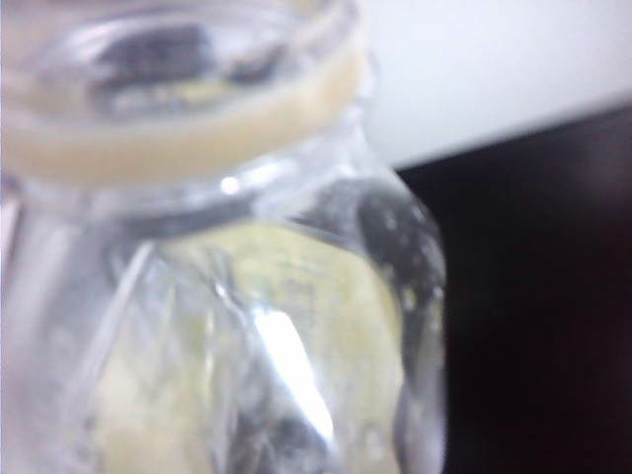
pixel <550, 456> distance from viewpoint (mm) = 187
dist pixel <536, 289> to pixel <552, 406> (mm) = 48
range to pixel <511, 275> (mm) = 199
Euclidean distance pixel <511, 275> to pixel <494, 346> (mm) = 32
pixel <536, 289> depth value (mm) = 194
